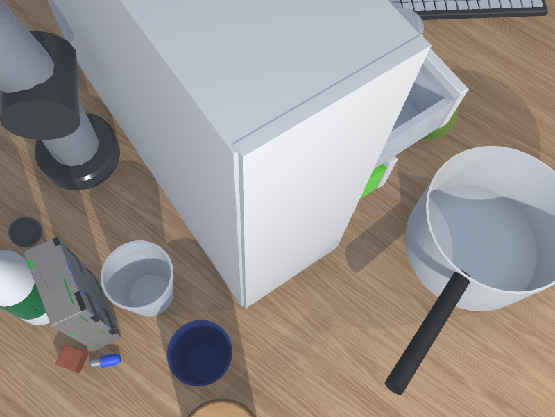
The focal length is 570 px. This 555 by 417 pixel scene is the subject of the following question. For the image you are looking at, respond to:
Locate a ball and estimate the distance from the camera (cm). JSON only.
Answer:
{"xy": [25, 231], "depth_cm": 75.4}

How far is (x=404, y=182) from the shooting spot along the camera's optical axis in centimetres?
85.3

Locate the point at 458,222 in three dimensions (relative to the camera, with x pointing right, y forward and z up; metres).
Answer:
(0.266, 0.829, -0.020)

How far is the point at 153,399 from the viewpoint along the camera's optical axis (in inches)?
28.40

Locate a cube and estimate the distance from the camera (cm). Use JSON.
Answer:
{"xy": [71, 358], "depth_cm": 71.0}

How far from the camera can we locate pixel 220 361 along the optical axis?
0.74 metres

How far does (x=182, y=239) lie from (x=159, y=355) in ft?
0.53

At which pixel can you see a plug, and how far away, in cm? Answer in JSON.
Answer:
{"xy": [106, 361], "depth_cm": 72.2}

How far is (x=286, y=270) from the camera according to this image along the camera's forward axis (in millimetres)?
726

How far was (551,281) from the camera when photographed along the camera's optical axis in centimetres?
69.8

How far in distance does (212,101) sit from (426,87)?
1.141 ft

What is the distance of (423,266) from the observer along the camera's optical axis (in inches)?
30.02

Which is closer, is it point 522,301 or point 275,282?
point 275,282

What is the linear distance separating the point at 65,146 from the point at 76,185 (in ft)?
0.24

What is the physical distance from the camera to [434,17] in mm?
963

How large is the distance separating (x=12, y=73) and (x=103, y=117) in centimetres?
27.3

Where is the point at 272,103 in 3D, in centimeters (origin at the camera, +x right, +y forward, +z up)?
(-0.3, 37.0, 6.8)

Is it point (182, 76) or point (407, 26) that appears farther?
point (407, 26)

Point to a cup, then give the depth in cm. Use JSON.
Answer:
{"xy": [139, 278], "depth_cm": 77.4}

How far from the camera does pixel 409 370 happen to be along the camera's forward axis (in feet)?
2.01

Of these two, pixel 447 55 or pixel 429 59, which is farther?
pixel 447 55
